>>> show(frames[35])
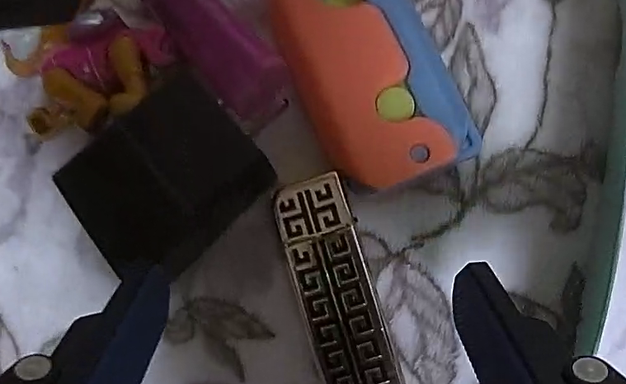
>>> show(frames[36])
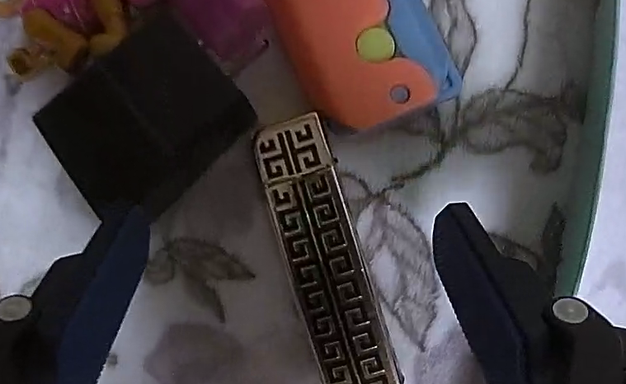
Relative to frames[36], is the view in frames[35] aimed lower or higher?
higher
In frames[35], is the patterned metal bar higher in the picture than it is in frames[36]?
no
